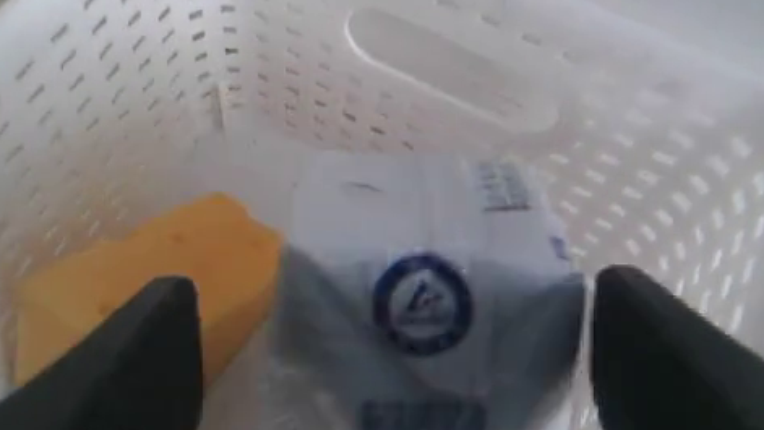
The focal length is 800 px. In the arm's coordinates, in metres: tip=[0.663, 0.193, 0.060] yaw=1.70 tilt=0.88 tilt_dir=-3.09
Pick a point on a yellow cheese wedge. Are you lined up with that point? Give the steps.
Yellow cheese wedge: at (210, 244)
Where the gripper would land if it went straight down: (394, 332)
Gap right in the picture ≈ -0.036 m
Gap up in the picture ≈ 0.036 m
Picture right, in the arm's axes = (cos(yaw), sin(yaw)) = (cos(1.70), sin(1.70)) = (-0.129, 0.992)
Picture up, in the arm's axes = (-sin(yaw), cos(yaw)) = (-0.992, -0.129)
Move = gap right × picture right + gap up × picture up = -0.036 × (-0.129, 0.992) + 0.036 × (-0.992, -0.129) = (-0.031, -0.040) m
Target = tip + move = (0.663, 0.193) + (-0.031, -0.040) = (0.632, 0.153) m
Length of the move = √((-0.031)² + (-0.040)²) = 0.051 m
Lined up (within 0.02 m)? 0.051 ≥ 0.02, so no
